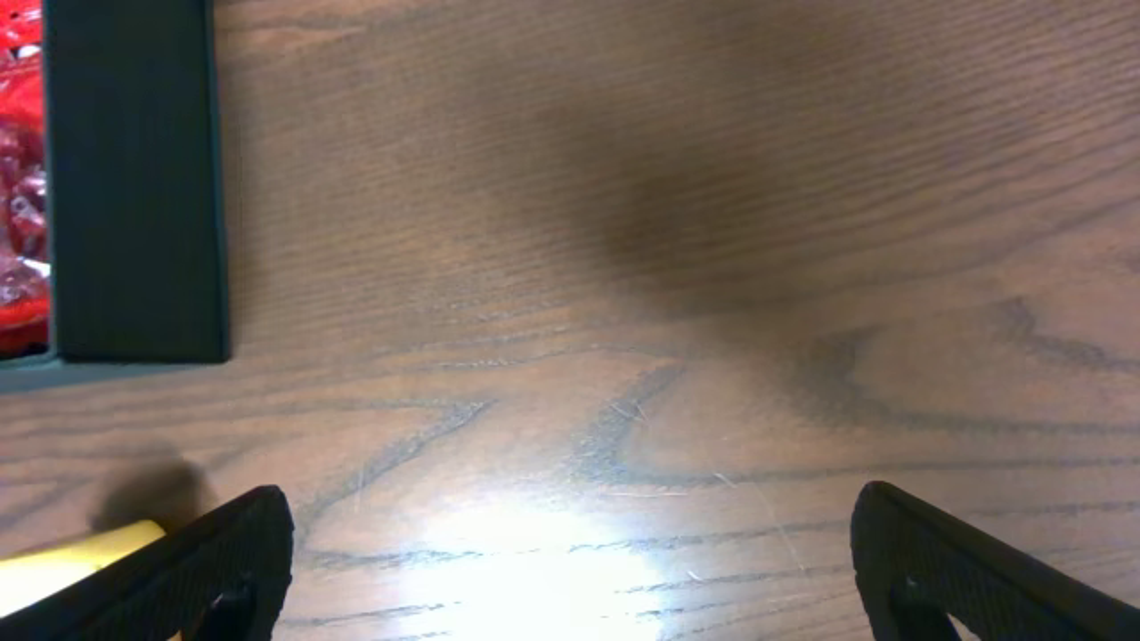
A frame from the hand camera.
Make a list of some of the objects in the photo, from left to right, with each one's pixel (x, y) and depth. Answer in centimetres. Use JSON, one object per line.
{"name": "yellow object", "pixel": [109, 540], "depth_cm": 21.7}
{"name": "black box", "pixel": [138, 243], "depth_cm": 21.8}

